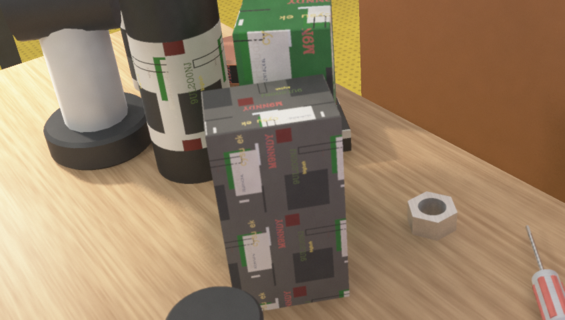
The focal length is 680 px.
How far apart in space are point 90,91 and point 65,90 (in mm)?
25

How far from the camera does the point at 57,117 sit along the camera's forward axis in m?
0.756

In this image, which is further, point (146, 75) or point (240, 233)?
point (146, 75)

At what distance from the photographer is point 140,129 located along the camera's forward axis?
2.395ft

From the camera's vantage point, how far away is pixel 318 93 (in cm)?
47.6

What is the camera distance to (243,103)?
0.474 m

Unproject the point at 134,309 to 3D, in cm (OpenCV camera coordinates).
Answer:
(-11.9, 12.1, 55.1)

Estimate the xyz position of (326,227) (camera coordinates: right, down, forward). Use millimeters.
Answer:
(32, 49, 498)

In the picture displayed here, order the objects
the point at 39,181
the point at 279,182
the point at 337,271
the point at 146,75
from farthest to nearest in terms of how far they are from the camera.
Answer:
1. the point at 39,181
2. the point at 146,75
3. the point at 337,271
4. the point at 279,182

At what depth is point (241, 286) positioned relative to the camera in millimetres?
519

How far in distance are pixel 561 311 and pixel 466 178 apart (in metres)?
0.195

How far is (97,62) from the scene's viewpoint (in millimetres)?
689

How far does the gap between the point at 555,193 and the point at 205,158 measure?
673mm

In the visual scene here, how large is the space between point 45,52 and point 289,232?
0.346 m

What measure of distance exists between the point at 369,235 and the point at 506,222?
120 millimetres

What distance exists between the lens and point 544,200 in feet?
2.030

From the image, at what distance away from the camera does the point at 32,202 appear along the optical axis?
0.687 metres

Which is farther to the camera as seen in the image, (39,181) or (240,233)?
(39,181)

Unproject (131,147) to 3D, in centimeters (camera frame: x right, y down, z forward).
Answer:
(-16.1, -1.3, 72.7)

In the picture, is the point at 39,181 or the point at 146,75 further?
the point at 39,181

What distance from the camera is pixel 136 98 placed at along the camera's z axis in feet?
2.551

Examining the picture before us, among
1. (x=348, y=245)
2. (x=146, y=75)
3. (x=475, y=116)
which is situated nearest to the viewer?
(x=348, y=245)

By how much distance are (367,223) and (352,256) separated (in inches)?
1.77
